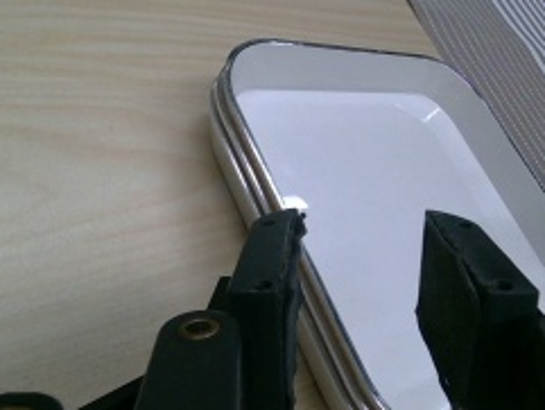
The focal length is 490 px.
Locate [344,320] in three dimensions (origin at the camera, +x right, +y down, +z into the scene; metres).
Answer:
(0.026, 0.040, 0.168)

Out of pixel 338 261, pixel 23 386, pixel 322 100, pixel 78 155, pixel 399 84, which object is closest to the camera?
pixel 23 386

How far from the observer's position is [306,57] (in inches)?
7.88

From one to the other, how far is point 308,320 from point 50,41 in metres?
0.131

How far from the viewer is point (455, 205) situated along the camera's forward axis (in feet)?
0.782

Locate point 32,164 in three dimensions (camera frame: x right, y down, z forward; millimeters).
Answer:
(-70, -12, 151)

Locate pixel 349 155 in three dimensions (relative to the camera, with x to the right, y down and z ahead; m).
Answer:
(0.035, -0.022, 0.218)

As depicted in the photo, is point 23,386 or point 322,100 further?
point 322,100

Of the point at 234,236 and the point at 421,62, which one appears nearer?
the point at 234,236

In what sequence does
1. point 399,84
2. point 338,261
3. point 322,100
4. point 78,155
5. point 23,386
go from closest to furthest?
point 23,386, point 78,155, point 338,261, point 322,100, point 399,84

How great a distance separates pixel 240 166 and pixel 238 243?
27 millimetres

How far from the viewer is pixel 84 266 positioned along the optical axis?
0.464ft

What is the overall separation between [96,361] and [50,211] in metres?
0.045

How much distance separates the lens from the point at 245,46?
0.177 meters

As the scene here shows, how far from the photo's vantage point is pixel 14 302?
12.8 centimetres

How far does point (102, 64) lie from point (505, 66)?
32.7 centimetres

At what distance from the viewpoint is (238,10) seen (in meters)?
0.246

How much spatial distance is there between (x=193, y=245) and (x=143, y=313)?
2.9cm

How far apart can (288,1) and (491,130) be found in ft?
0.429

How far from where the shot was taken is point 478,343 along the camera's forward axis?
0.065 meters

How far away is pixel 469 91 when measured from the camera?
0.815 ft

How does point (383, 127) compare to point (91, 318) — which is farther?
point (383, 127)

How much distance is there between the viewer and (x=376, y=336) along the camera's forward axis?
0.171 metres
